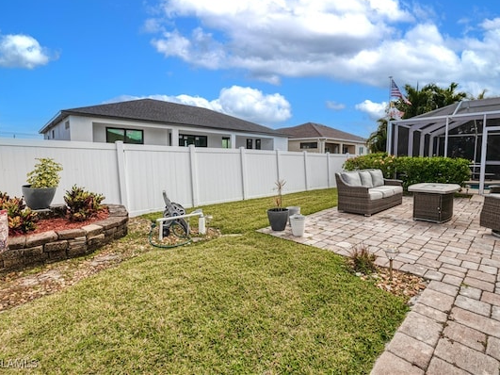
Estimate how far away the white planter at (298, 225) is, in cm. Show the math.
Endpoints: (297, 214), (297, 237)
Actual size ≈ 40.6 cm
Size in the image = 237 − 214 = 23 px
Focal length ≈ 270 px
Depth = focal length × actual size ÷ size in the image = 270 × 40.6 ÷ 23 = 476.6 cm
